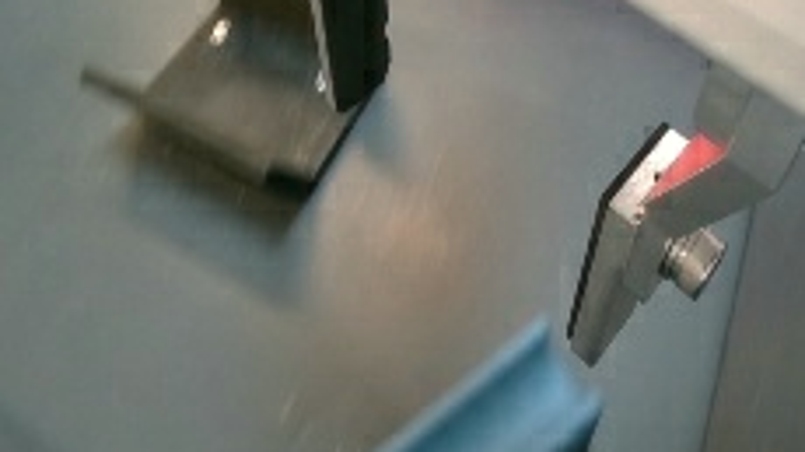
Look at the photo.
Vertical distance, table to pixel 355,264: 0.0 centimetres
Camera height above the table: 21.3 centimetres
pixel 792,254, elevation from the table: 2.4 centimetres
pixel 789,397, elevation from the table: 3.0 centimetres
